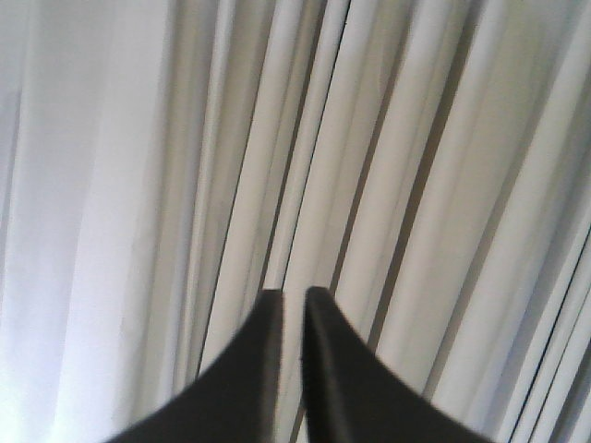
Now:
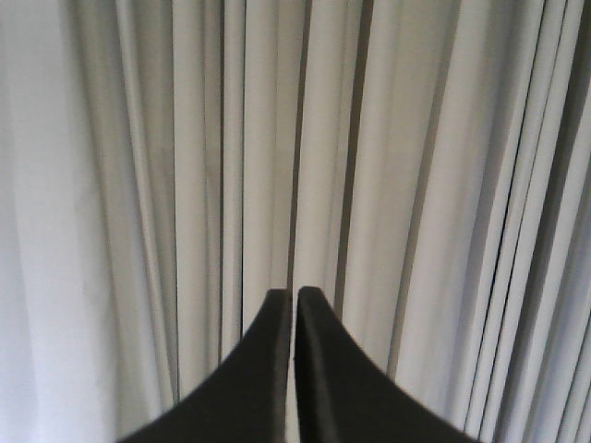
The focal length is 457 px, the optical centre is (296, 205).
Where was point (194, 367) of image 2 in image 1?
hidden
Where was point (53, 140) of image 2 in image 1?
[127, 182]
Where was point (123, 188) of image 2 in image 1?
[178, 234]
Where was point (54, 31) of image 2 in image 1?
[150, 88]
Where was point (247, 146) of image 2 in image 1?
[301, 218]
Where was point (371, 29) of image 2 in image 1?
[442, 132]
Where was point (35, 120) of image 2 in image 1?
[116, 162]
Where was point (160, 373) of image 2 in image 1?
hidden
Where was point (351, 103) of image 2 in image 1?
[409, 195]
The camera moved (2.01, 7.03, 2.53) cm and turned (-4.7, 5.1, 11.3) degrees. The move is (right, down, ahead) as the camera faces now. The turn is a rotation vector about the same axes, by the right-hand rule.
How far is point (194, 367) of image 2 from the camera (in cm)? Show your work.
In image 1: hidden, so can't triangulate
Depth by eye ≈ 101.7 cm
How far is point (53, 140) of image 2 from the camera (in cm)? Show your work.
In image 1: (127, 182)
Lens distortion: small
With the camera's turn undone = (127, 182) rotated by (4.7, -5.1, -11.3) degrees = (73, 182)
Parallax in y = 182 - 140 = 42 px
Pixels from centre = 182 - 205 = -23 px
Depth = (focal length × move down - pixels from centre × move ahead) / parallax = (457 × 7.03 - (-23) × 2.53) / 42 = (3212.71 - (-58.19)) / 42 = 3270.9 / 42 = 77.9 cm
